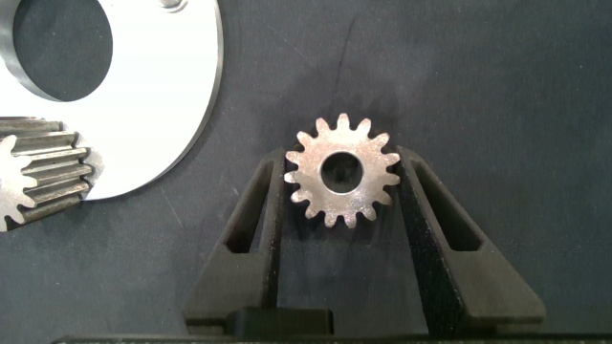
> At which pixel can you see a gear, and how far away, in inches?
<343, 171>, 5.0 inches
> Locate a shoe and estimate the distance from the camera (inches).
I'd need a view that shows the shoe, and this one doesn't.
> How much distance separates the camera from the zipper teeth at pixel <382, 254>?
I don't see the zipper teeth anywhere in the frame.
